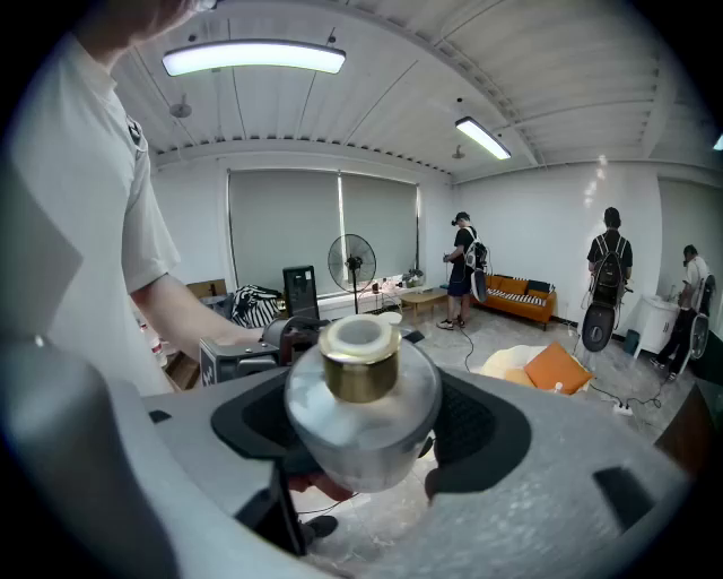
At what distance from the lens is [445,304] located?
3.52 meters

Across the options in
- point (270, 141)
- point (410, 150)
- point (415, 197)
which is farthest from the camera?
point (415, 197)

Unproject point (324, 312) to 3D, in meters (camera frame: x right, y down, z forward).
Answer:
(-0.665, 0.460, 2.803)

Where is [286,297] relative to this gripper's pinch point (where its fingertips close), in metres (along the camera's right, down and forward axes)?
(-0.998, 0.110, 1.973)

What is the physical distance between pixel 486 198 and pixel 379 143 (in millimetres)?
2537

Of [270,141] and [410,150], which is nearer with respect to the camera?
[270,141]

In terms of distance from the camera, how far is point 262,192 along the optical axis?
2.21 metres

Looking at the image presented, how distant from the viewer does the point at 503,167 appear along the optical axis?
2366 mm

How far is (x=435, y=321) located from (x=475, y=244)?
140.6cm

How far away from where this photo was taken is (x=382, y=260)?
339.1 centimetres

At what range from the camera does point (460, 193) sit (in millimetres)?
3517

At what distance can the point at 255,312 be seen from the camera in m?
1.99

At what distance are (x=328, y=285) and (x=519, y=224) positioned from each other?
12.564ft

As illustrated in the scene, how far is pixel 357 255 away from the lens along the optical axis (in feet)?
7.91

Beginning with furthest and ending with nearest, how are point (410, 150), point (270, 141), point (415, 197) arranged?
1. point (415, 197)
2. point (410, 150)
3. point (270, 141)

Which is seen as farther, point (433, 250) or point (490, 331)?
point (433, 250)

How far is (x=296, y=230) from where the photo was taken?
8.385 ft

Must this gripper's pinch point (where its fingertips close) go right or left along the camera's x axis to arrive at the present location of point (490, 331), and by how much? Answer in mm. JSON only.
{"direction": "right", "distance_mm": 1946}

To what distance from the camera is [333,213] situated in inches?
108.90

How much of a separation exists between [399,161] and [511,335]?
3.54 m

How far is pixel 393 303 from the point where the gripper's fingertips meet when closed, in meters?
3.31

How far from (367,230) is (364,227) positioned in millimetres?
79

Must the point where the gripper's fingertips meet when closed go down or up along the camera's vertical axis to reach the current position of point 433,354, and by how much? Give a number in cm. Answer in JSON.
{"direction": "down", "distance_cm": 79.6}

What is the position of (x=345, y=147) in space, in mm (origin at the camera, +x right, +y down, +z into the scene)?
(-313, -2249, 2329)

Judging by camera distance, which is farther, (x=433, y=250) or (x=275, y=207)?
(x=433, y=250)

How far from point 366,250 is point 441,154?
2382 millimetres

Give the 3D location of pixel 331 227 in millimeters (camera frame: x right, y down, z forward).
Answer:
(-560, -984, 2802)
